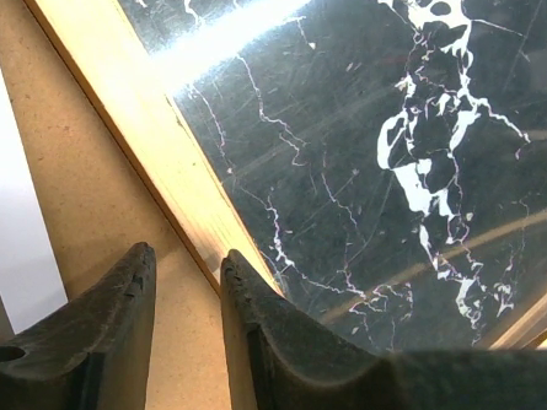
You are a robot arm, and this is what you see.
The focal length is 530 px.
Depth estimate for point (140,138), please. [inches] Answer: 5.2 in.
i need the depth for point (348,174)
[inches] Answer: 7.8 in.
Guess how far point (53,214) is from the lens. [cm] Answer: 13.8 cm.
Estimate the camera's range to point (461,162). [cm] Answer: 23.2 cm.
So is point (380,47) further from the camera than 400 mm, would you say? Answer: No.
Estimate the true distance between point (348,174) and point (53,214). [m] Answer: 0.106 m.
